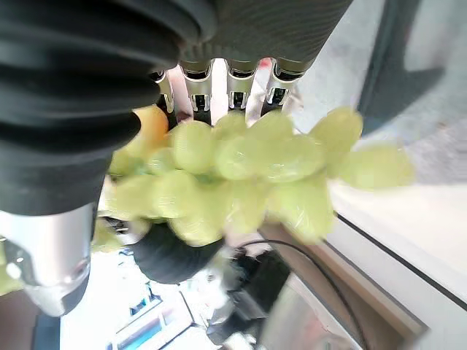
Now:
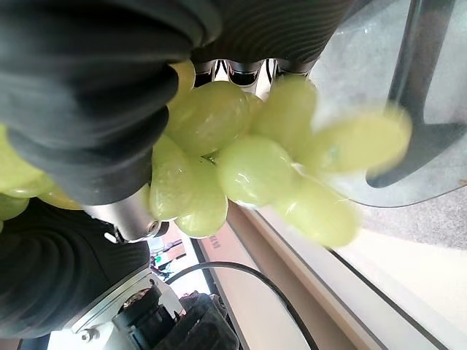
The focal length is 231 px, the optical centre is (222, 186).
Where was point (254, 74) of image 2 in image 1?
on the gripper
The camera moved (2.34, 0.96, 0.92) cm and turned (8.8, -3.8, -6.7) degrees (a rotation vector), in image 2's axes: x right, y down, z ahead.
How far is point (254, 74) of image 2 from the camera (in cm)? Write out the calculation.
In image 1: it moves with the camera, so can't triangulate
Estimated depth ≈ 10.9 cm
